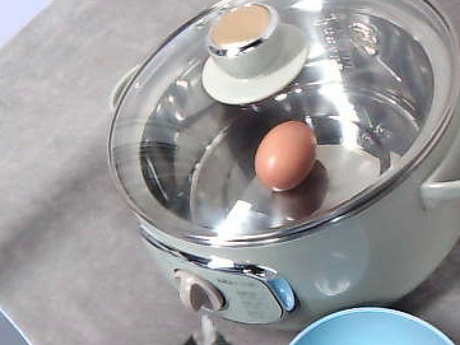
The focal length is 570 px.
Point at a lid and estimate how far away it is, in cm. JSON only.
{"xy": [348, 55], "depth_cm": 43.6}
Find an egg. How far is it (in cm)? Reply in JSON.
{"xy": [287, 150], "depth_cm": 41.8}
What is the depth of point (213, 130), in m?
0.487
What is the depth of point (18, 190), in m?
0.655
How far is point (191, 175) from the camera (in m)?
0.477
